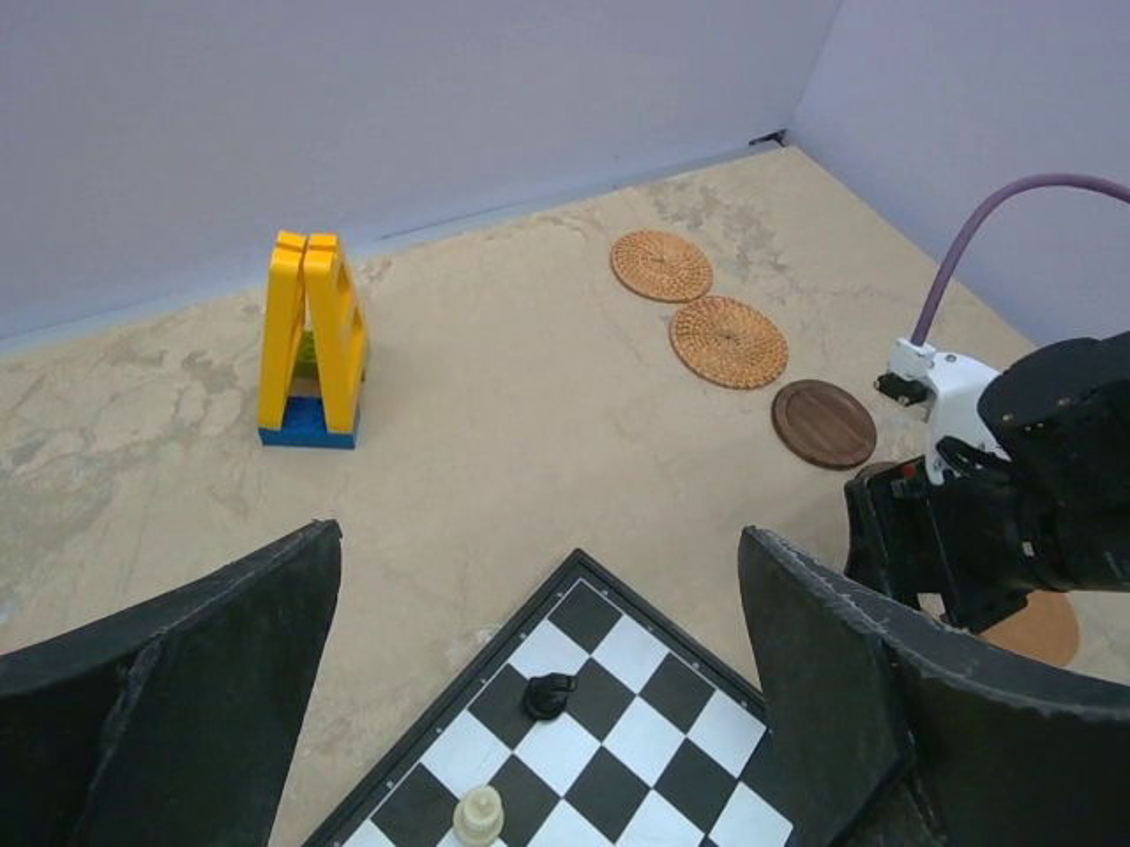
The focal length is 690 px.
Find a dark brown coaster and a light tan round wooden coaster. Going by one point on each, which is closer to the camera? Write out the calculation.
Dark brown coaster: pixel (821, 422), depth ≈ 57.4 cm
Light tan round wooden coaster: pixel (1042, 634), depth ≈ 49.0 cm
Comparison: 49.0 < 57.4
Closer to the camera: light tan round wooden coaster
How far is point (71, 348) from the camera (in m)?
0.51
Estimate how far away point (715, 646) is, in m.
0.45
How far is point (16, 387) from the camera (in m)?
0.48
